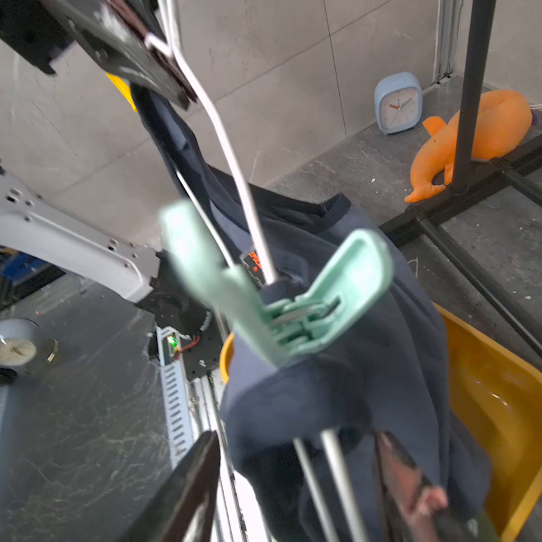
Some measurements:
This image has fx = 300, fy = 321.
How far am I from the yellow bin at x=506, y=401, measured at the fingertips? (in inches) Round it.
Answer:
14 inches
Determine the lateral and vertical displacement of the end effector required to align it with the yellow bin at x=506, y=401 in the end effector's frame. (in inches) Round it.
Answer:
right 9 inches and down 8 inches
